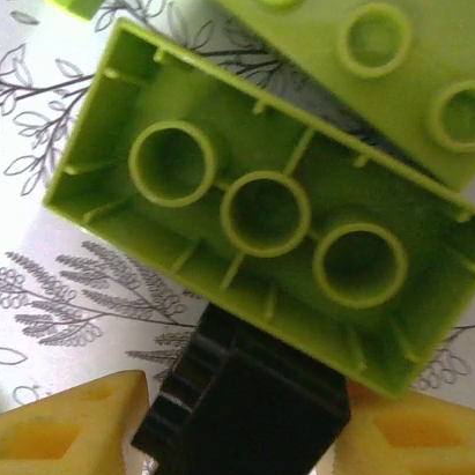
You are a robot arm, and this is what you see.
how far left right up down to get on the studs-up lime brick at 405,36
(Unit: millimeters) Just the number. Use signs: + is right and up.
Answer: 23, 69
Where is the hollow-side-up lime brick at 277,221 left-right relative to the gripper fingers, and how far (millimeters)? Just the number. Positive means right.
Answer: 8
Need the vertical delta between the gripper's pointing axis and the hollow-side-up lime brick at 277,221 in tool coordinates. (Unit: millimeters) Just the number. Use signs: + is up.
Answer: 39
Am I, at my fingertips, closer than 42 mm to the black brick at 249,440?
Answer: Yes
